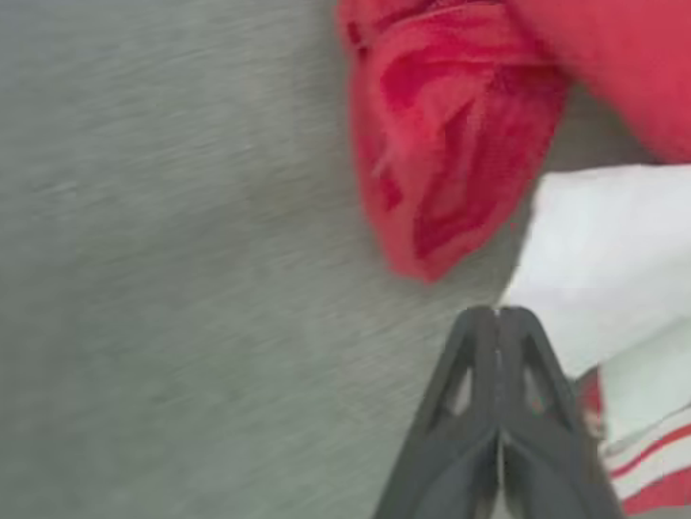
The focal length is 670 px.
the spot at (2, 496) range from camera: 20 centimeters
Distance (the spot at (437, 22), the spot at (2, 496)): 17 centimeters
estimated depth of the spot at (437, 22): 18 centimeters
distance between the spot at (426, 154) and the spot at (300, 166): 5 centimeters
distance from the spot at (249, 83) to the spot at (227, 415): 10 centimeters
farthest of the spot at (300, 166) and the spot at (426, 154): the spot at (300, 166)
lens-to-spot at (249, 83) distance: 22 centimeters
